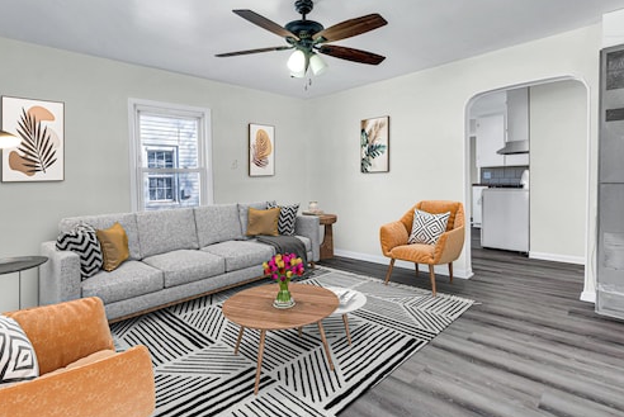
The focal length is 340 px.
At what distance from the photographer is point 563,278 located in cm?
417

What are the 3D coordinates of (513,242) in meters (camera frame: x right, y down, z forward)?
(3.16, 0.52, 5.41)

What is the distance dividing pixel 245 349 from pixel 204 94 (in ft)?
11.0

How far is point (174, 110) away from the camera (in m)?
4.26

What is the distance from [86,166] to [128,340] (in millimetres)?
1972

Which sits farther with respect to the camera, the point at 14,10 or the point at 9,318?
the point at 14,10

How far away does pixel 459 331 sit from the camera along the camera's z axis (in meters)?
2.84

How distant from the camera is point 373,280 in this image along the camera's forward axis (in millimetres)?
4202

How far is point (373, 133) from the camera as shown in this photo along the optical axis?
496cm

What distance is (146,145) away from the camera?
4.12 m

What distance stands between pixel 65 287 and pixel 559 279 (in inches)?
201

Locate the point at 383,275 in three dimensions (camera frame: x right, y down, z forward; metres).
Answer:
(0.92, 0.85, 4.42)

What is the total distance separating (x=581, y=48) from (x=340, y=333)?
3.45 m

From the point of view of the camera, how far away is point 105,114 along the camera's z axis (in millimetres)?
3699

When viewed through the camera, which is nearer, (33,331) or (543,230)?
(33,331)

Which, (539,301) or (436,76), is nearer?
(539,301)

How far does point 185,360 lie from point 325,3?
2.81 metres

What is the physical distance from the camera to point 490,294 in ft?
12.0

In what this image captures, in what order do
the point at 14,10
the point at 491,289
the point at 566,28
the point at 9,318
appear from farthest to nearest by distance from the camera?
the point at 491,289 → the point at 566,28 → the point at 14,10 → the point at 9,318

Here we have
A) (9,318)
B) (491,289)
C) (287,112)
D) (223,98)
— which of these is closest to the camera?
(9,318)

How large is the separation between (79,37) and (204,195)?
223 centimetres

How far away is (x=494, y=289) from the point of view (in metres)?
3.83

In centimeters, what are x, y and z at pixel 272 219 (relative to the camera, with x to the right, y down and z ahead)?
(-53, 14, 449)
